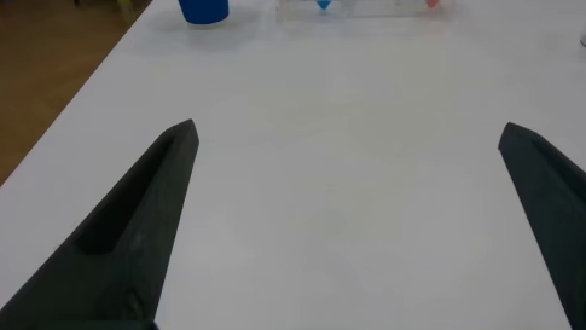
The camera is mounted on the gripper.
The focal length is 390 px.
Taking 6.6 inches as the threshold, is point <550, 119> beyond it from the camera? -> yep
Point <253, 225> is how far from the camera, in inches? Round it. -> Its depth is about 11 inches.
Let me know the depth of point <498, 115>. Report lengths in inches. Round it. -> Point <498, 115> sits about 14 inches away.
